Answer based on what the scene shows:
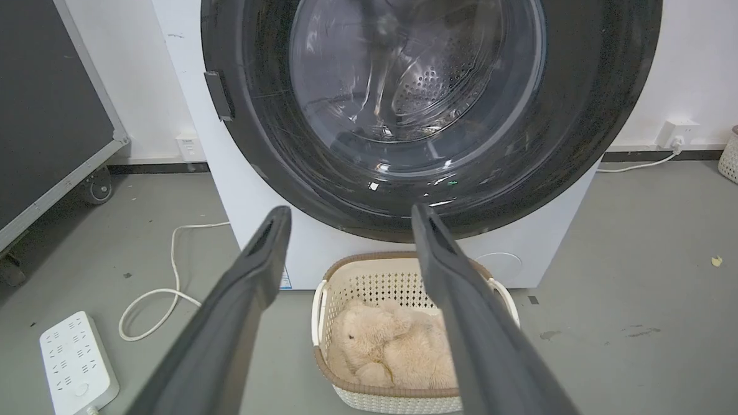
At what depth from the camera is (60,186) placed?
0.798 metres

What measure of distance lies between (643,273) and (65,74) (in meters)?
1.610

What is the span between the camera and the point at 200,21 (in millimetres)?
337

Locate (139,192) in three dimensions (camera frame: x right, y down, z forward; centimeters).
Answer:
(-82.5, -5.3, 105.0)

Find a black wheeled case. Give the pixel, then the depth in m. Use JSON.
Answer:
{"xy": [32, 122], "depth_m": 0.711}

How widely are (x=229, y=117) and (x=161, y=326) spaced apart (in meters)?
0.528

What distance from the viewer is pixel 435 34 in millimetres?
383

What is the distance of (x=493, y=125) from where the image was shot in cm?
42.6

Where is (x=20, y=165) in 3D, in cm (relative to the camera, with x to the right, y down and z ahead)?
(-87.5, -10.5, 69.0)

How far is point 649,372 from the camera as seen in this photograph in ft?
1.786

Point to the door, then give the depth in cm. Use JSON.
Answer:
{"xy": [593, 122], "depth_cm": 34.6}

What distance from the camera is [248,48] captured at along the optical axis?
341 millimetres

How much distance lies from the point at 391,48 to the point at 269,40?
0.155m

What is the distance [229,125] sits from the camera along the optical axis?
15.34 inches

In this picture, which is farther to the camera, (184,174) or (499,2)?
(184,174)

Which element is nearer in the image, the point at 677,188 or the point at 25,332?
the point at 25,332

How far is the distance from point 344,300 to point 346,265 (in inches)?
2.87

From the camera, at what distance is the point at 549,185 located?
1.304 feet

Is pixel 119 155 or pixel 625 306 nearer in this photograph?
pixel 625 306
